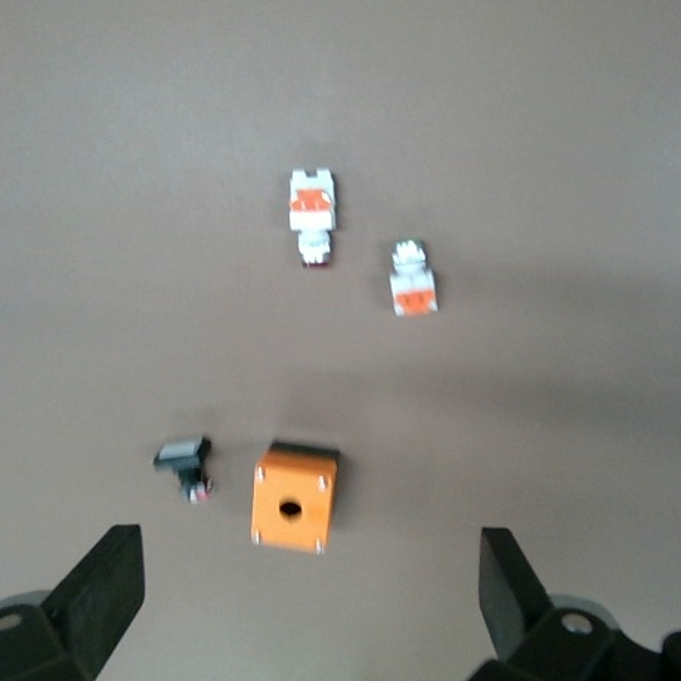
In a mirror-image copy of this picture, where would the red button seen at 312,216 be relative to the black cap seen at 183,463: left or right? Left.
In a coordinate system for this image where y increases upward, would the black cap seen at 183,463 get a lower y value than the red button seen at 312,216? Yes.
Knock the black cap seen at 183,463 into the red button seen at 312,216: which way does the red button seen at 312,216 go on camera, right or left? Right.
